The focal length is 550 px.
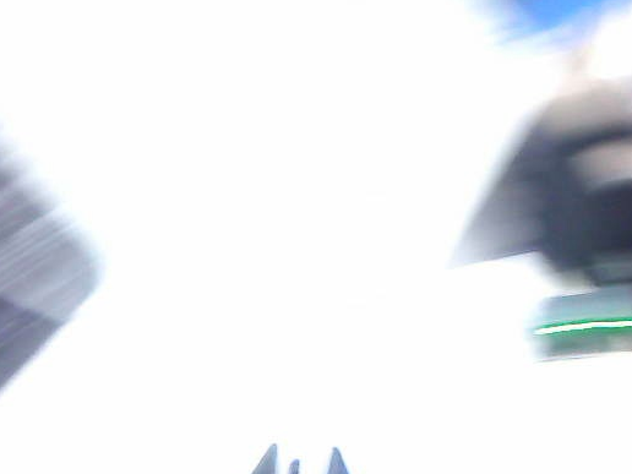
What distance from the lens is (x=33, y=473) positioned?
0.262m

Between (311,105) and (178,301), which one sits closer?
(178,301)

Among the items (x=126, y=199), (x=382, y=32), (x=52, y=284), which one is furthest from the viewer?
(x=382, y=32)

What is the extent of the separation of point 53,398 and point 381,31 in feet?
1.287

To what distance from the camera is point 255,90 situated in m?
0.393

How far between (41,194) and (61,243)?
0.084ft

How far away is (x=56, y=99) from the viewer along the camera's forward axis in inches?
12.11

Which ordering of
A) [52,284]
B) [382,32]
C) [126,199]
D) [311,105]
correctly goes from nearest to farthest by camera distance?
1. [52,284]
2. [126,199]
3. [311,105]
4. [382,32]

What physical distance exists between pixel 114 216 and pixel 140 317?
0.057 m

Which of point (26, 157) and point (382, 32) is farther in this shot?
point (382, 32)

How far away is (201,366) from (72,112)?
15.6cm

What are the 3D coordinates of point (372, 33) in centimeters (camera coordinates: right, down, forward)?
(5.1, -18.1, 49.1)

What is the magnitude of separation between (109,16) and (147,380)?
0.210m

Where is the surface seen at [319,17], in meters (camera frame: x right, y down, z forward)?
(0.003, -0.178, 0.451)

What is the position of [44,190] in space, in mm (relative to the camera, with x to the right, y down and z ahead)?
(-131, -23, 282)

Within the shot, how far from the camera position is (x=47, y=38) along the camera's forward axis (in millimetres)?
311

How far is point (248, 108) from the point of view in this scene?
15.19 inches

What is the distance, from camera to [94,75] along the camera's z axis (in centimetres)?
32.3

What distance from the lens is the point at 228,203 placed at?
0.360 m

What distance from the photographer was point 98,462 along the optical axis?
0.279 m

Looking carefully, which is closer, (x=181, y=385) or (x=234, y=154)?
(x=181, y=385)

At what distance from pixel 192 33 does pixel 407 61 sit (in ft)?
0.742

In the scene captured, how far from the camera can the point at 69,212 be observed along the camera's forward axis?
0.289 m
